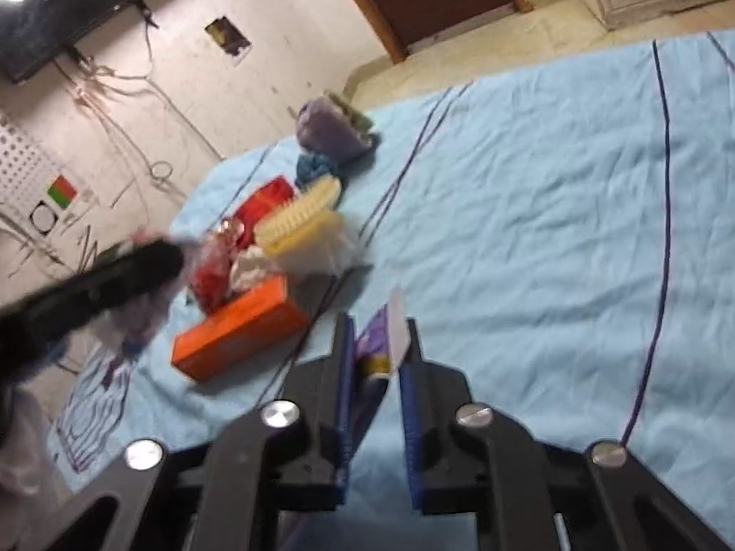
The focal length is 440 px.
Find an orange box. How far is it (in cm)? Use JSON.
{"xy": [264, 318], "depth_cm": 22.7}
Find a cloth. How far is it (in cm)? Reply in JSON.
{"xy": [513, 202], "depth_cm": 21.6}
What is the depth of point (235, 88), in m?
1.719
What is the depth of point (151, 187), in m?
1.242
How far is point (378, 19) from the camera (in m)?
2.412
